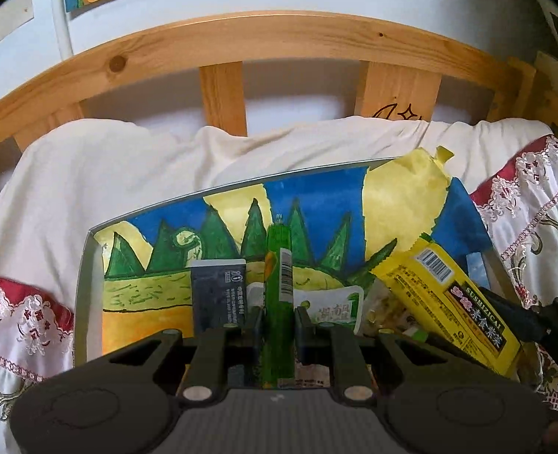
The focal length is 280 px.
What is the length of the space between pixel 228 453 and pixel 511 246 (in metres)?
0.308

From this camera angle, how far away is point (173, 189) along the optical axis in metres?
0.251

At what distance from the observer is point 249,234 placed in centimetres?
24.1

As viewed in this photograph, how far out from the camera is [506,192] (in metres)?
0.234

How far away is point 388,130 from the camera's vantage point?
0.286 meters

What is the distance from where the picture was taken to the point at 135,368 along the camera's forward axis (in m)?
0.064

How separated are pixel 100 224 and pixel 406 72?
0.388 metres

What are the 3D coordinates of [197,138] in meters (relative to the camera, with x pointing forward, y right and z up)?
(0.275, -0.086, 0.096)

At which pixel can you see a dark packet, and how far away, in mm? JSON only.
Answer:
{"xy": [219, 292], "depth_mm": 207}

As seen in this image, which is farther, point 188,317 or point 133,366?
point 188,317

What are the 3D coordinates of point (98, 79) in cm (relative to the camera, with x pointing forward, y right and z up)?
(21.7, -19.2, 16.4)

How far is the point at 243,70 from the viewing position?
0.272 metres

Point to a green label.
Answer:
(332, 309)

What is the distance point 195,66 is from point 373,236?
24.5cm

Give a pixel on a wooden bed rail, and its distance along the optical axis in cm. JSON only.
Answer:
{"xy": [276, 38], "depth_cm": 23.5}

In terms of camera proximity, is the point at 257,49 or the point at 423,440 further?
the point at 257,49

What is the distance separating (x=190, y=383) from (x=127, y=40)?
11.83 inches

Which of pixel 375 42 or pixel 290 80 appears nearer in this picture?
pixel 375 42

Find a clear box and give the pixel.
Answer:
(86, 271)

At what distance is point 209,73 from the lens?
25.2 cm

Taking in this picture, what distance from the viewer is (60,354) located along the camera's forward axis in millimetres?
172

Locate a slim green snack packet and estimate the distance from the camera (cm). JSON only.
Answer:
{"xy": [279, 279], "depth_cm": 15.3}
